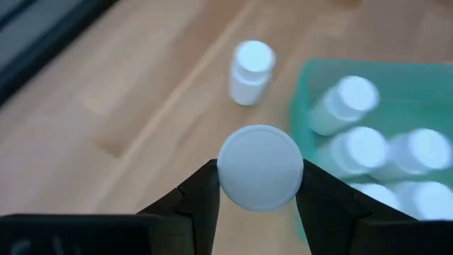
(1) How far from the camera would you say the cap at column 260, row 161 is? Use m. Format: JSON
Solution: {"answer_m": 0.091}
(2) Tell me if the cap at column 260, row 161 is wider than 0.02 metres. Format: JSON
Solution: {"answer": true}
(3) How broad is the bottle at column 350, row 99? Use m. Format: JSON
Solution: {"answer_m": 0.039}
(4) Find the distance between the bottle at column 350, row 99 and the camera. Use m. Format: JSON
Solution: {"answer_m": 0.203}
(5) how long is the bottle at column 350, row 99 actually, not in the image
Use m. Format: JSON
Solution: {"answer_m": 0.074}
